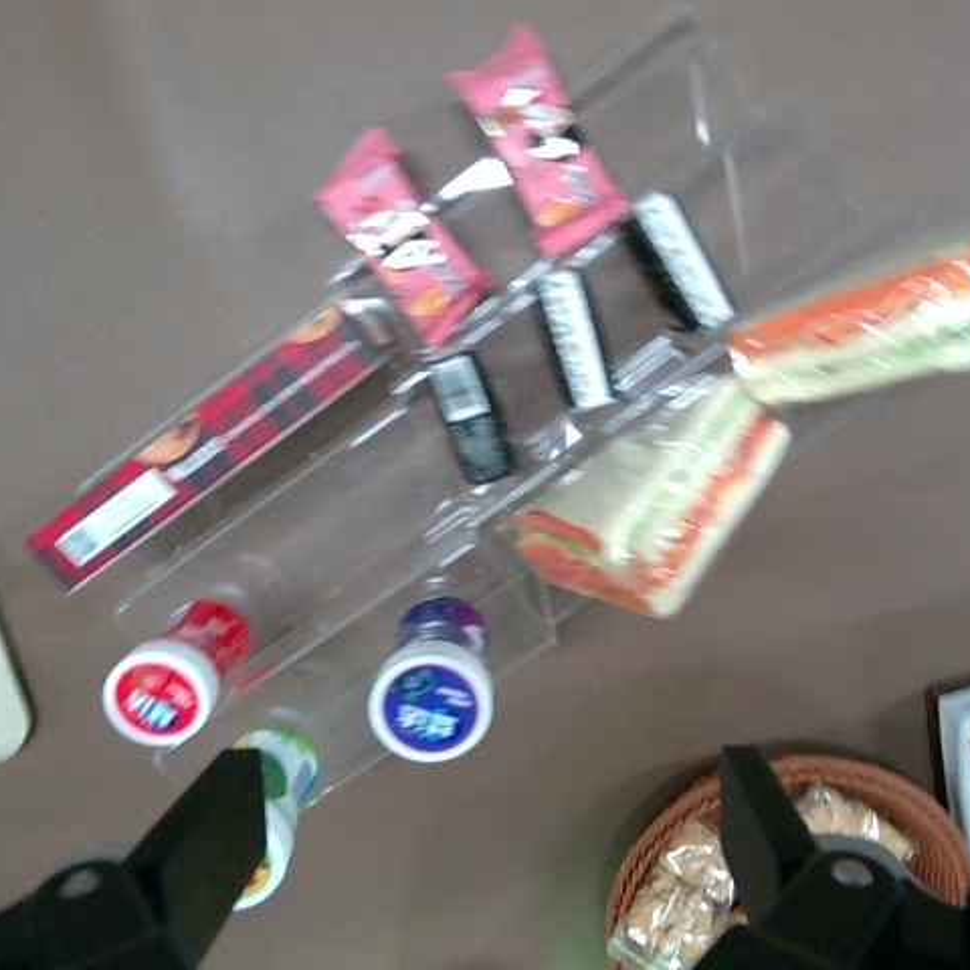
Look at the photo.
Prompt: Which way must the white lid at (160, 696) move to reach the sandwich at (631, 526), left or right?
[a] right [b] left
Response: a

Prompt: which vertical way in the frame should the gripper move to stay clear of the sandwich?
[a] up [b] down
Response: b

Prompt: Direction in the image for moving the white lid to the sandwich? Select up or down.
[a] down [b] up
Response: b

